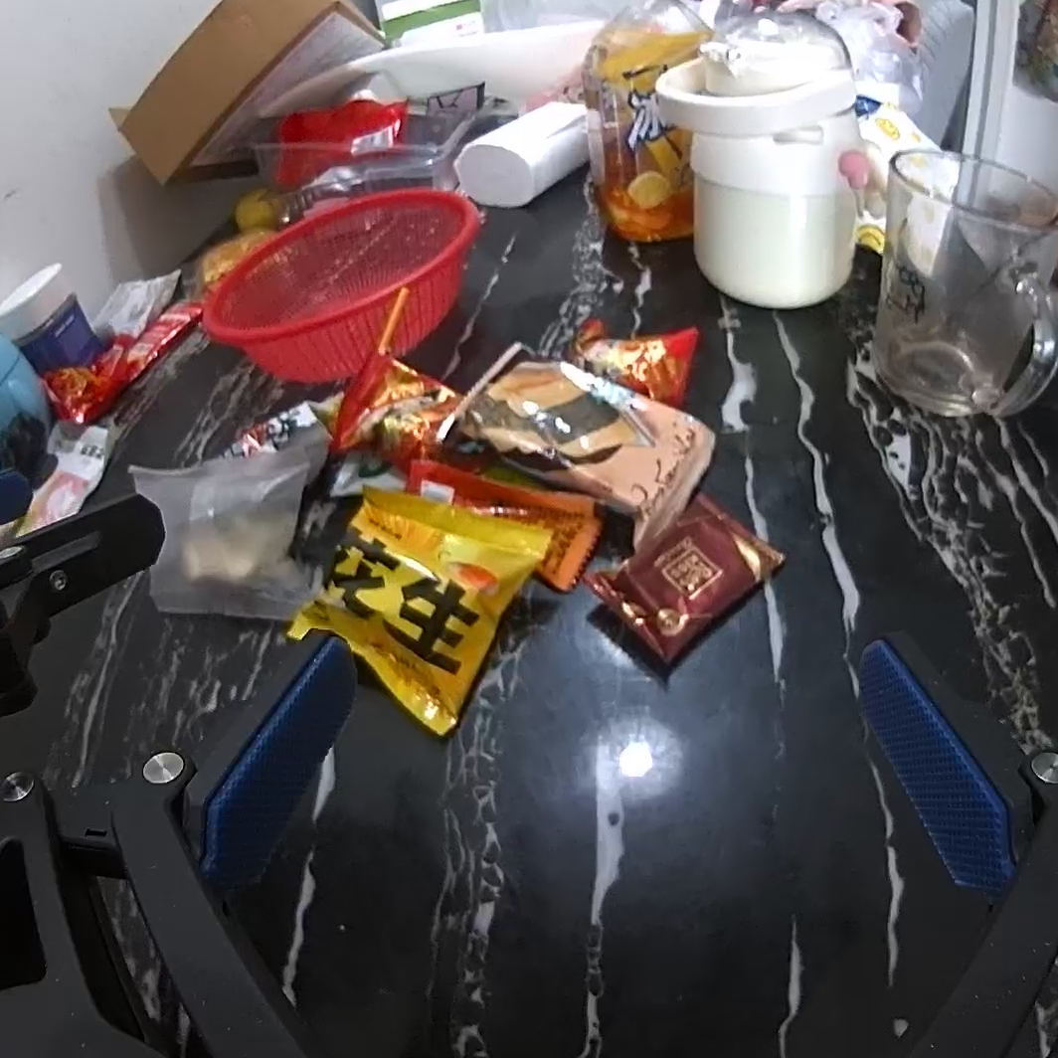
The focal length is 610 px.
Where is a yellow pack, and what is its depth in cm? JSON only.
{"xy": [423, 604], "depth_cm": 18.6}
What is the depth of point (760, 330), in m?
0.325
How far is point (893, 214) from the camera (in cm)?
22.7
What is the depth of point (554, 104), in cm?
52.3
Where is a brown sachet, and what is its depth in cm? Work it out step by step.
Position in the image: (686, 574)
Edges: (653, 543), (722, 619)
Size in the image = √((722 - 653)² + (619 - 543)²) = 103 px
Actual size ≈ 3.6 cm
Depth = focal length × actual size / size in the image = 610 × 3.6 / 103 = 21.3 cm
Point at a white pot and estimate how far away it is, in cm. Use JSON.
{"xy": [771, 176], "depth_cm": 26.9}
